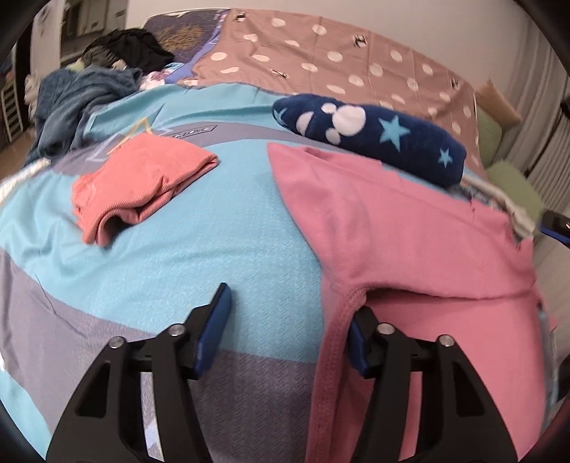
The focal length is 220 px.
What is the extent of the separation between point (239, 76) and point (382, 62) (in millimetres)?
697

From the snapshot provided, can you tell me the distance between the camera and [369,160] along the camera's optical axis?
24.9 cm

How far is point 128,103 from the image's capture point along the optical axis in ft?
1.370

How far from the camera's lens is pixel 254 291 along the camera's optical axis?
4.93 inches

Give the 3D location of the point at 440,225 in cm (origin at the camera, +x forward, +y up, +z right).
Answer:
(18.2, 0.5, 16.1)

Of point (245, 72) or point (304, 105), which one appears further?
point (245, 72)

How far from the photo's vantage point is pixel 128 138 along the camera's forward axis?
15.40 inches

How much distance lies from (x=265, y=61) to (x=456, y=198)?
2.647 feet

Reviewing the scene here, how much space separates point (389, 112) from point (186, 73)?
0.718m

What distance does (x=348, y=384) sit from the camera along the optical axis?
0.285 ft

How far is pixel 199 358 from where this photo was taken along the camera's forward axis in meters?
0.064

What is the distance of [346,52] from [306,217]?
1.031 m

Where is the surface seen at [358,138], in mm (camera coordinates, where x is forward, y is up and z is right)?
(325, 153, 126)

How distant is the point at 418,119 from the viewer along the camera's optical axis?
0.928ft

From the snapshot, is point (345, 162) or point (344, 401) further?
point (345, 162)

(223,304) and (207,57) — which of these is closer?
(223,304)

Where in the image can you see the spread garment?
(410, 228)

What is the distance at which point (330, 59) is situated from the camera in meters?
0.723
